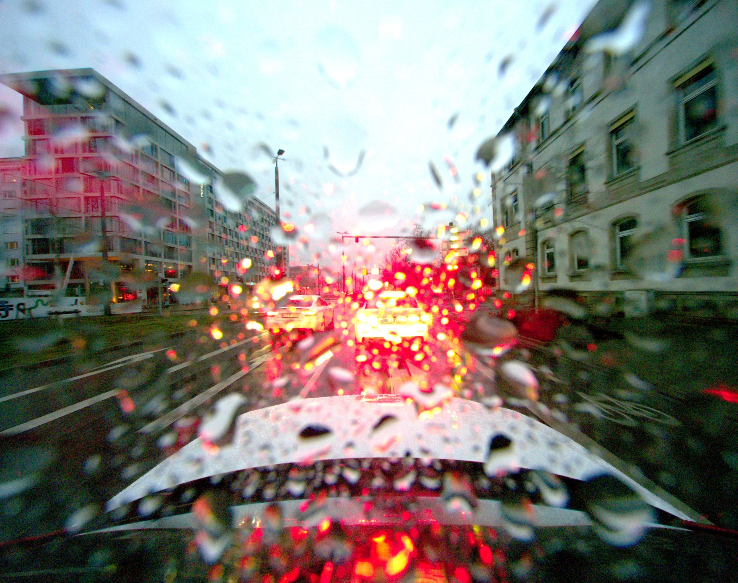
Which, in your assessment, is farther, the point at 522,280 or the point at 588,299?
the point at 522,280

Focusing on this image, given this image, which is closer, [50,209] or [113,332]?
[50,209]

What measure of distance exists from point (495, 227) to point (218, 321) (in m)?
17.7

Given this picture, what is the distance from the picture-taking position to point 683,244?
8789 millimetres

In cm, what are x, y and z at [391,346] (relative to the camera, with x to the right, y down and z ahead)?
(39, 128, 627)

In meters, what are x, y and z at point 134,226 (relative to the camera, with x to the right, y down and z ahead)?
(-40.63, -10.54, 46.75)

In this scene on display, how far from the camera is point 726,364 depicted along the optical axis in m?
4.62

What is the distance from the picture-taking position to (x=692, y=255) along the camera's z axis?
27.9 feet

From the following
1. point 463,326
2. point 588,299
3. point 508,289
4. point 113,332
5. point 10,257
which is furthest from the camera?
point 10,257

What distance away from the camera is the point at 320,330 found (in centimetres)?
886

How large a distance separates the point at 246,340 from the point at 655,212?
46.8 feet

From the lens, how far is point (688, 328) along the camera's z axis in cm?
757

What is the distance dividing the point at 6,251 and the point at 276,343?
2903 inches

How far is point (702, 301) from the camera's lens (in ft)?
27.3

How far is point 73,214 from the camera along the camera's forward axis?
31.0 feet

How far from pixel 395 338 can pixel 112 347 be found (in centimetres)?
765

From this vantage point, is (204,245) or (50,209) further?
(204,245)

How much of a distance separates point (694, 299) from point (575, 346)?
5335 mm

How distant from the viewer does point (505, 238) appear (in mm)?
20154

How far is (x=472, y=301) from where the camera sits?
19.6 m

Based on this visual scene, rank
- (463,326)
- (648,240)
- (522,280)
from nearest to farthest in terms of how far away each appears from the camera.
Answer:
(463,326) → (648,240) → (522,280)

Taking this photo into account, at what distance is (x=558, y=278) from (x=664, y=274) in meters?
5.47

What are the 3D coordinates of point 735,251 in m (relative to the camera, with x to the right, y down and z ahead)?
(9.65, -1.00, 7.36)
